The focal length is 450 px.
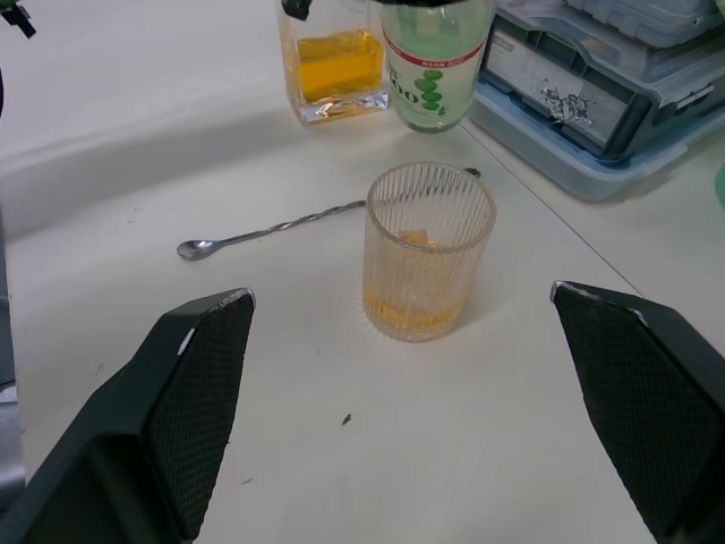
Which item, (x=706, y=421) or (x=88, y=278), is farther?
(x=88, y=278)

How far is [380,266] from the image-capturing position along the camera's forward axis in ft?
0.807

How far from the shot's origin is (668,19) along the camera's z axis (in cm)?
30.6

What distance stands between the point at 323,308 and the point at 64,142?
11.37 inches

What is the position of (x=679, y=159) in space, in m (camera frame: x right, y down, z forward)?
(0.299, -0.103, 0.412)

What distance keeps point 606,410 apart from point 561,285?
0.029 meters

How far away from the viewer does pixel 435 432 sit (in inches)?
10.04

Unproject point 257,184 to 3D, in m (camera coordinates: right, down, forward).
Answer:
(-0.087, -0.071, 0.370)

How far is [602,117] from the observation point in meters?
0.333

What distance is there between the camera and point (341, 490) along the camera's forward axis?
0.765ft

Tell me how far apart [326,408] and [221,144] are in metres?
0.260

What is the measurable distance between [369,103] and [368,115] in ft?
0.038

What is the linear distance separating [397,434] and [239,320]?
0.614 ft

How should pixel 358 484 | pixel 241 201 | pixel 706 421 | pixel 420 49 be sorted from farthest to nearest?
pixel 241 201 > pixel 420 49 > pixel 358 484 > pixel 706 421

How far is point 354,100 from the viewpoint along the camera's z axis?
421 mm

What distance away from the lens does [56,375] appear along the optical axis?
263 mm

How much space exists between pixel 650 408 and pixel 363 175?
335mm

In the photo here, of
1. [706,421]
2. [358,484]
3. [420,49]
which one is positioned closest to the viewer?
[706,421]

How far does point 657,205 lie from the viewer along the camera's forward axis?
374 millimetres

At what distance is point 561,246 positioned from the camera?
0.346 metres

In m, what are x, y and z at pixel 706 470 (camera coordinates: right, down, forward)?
(0.048, 0.028, 0.061)

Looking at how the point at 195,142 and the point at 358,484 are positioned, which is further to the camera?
the point at 195,142
